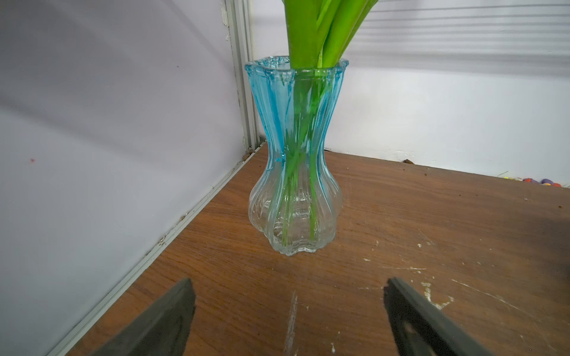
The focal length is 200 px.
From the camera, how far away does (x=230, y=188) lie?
0.359 m

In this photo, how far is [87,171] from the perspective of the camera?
22.0cm

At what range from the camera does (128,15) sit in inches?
9.19

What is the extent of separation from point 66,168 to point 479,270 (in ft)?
1.508

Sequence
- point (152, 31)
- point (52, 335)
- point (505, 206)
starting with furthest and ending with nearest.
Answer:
point (505, 206)
point (152, 31)
point (52, 335)

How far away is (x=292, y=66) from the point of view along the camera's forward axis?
0.467 ft

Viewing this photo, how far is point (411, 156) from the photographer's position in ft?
1.445

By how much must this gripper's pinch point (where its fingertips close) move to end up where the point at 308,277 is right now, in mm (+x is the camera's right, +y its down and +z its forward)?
(24, 58, 132)

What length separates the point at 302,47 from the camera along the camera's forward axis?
130 millimetres

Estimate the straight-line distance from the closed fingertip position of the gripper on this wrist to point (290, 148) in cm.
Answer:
11.2

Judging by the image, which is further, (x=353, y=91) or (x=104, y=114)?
(x=353, y=91)

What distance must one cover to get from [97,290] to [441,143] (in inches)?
23.86

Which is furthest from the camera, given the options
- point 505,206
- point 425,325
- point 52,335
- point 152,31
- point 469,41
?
point 469,41

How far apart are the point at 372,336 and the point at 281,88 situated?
0.217 meters

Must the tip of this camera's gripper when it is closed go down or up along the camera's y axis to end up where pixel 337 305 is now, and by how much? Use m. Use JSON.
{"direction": "down", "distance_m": 0.073}

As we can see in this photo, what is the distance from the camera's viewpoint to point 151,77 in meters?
0.270

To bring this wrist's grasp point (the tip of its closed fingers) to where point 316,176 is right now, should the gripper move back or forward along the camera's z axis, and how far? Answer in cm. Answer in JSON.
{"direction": "forward", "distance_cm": 11.2}

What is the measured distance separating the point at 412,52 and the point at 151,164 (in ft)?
1.569

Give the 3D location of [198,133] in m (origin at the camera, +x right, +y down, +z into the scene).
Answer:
(-0.162, -0.071, 0.365)

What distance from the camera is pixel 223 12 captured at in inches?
15.11

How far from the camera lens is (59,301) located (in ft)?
0.683

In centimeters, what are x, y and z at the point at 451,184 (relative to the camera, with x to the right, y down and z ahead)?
(29.1, 1.5, 35.4)

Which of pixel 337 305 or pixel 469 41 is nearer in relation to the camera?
pixel 337 305

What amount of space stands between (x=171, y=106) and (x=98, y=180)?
13.5cm

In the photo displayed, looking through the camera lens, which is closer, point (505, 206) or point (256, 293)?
point (256, 293)

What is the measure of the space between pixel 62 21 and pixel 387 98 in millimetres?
475

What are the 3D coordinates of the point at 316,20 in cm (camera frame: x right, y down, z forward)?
(1.8, -8.7, 12.0)
